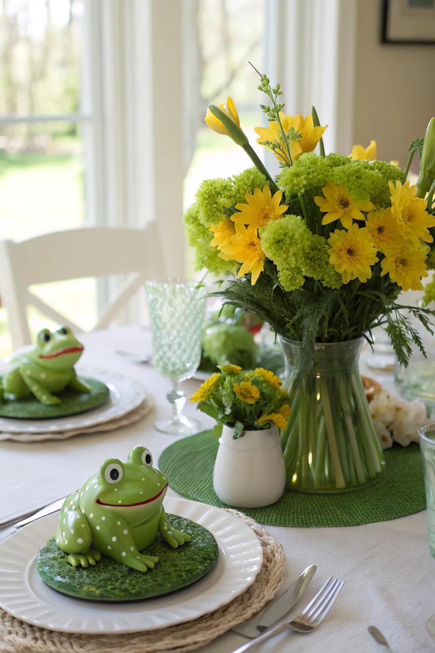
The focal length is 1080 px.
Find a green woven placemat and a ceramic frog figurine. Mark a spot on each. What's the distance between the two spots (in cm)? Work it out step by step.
Green woven placemat: pixel (299, 505), depth: about 122.8 cm
Ceramic frog figurine: pixel (117, 515), depth: about 105.6 cm
Gap in the image plane: about 19.1 cm
Depth gap = 122.8 - 105.6 = 17.2 cm
Total distance = sqrt(gap in the image plane^2 + depth gap^2) = sqrt(19.1^2 + 17.2^2) = 25.7 cm
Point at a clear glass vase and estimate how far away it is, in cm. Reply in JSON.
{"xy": [329, 421], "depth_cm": 126.0}
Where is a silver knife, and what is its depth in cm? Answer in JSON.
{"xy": [276, 606], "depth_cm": 102.2}
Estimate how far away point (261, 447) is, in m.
1.211
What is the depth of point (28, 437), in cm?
140.5
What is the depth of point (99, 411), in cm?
149.5
